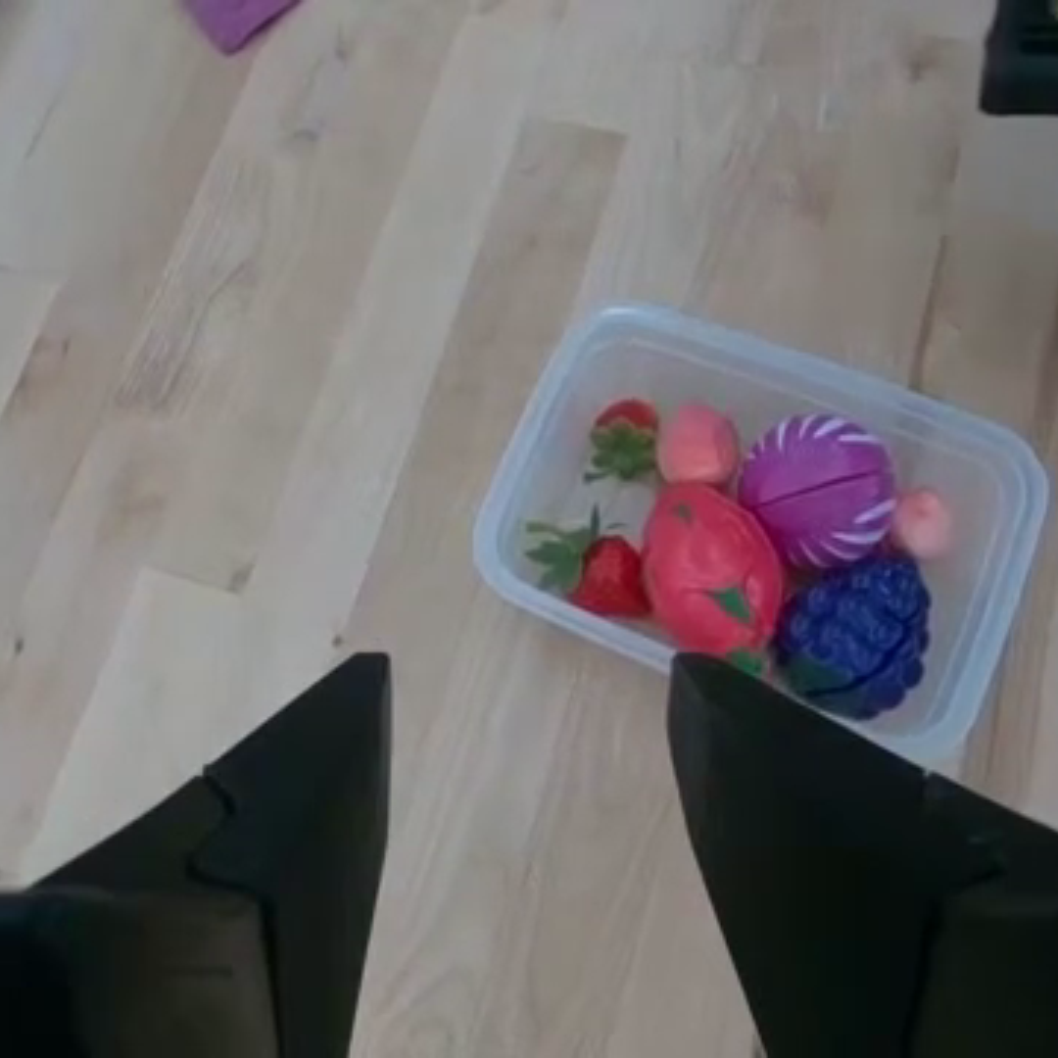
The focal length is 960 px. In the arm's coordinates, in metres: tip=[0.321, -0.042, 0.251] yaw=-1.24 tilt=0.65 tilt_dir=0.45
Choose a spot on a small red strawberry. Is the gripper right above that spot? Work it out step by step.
Small red strawberry: at (592, 562)
Where the gripper would land: (548, 793)
Gap right in the picture ≈ 0.018 m
Gap up in the picture ≈ 0.080 m
Picture right, in the arm's axes = (cos(yaw), sin(yaw)) = (cos(-1.24), sin(-1.24)) = (0.325, -0.946)
Picture up, in the arm's axes = (-sin(yaw), cos(yaw)) = (0.946, 0.325)
Move = gap right × picture right + gap up × picture up = 0.018 × (0.325, -0.946) + 0.080 × (0.946, 0.325) = (0.082, 0.009) m
New position = tip + move = (0.321, -0.042) + (0.082, 0.009) = (0.403, -0.033) m
Distance to move = √(0.082² + 0.009²) = 0.082 m
Lined up (within 0.02 m)? 0.082 ≥ 0.02, so no
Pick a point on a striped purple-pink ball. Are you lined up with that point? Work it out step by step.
Striped purple-pink ball: at (818, 468)
Where the gripper would land: (548, 793)
Gap right in the picture ≈ 0.095 m
Gap up in the picture ≈ 0.105 m
Picture right, in the arm's axes = (cos(yaw), sin(yaw)) = (cos(-1.24), sin(-1.24)) = (0.325, -0.946)
Picture up, in the arm's axes = (-sin(yaw), cos(yaw)) = (0.946, 0.325)
Move = gap right × picture right + gap up × picture up = 0.095 × (0.325, -0.946) + 0.105 × (0.946, 0.325) = (0.130, -0.056) m
New position = tip + move = (0.321, -0.042) + (0.130, -0.056) = (0.451, -0.098) m
Distance to move = √(0.130² + (-0.056)²) = 0.142 m
Lined up (within 0.02 m)? 0.142 ≥ 0.02, so no
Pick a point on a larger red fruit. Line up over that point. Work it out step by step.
Larger red fruit: at (715, 571)
Where the gripper would land: (548, 793)
Gap right in the picture ≈ 0.058 m
Gap up in the picture ≈ 0.069 m
Picture right, in the arm's axes = (cos(yaw), sin(yaw)) = (cos(-1.24), sin(-1.24)) = (0.325, -0.946)
Picture up, in the arm's axes = (-sin(yaw), cos(yaw)) = (0.946, 0.325)
Move = gap right × picture right + gap up × picture up = 0.058 × (0.325, -0.946) + 0.069 × (0.946, 0.325) = (0.084, -0.032) m
New position = tip + move = (0.321, -0.042) + (0.084, -0.032) = (0.405, -0.074) m
Distance to move = √(0.084² + (-0.032)²) = 0.090 m
Already lined up (within 0.02 m)? 0.090 ≥ 0.02, so no
